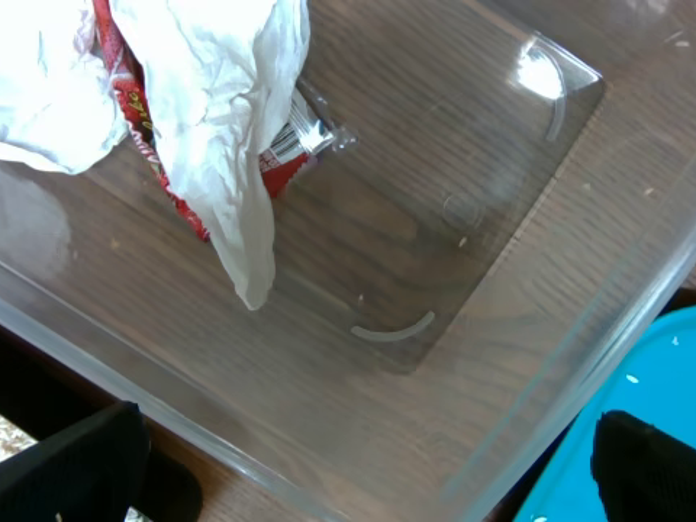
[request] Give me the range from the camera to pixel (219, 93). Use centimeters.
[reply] approximately 17.0 cm
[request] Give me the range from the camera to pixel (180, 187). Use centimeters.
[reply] approximately 17.2 cm
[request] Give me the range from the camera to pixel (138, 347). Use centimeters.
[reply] approximately 23.6 cm
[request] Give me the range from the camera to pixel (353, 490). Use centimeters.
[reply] approximately 23.5 cm
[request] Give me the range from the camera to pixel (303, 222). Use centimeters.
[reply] approximately 21.7 cm
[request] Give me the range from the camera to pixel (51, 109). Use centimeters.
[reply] approximately 19.9 cm
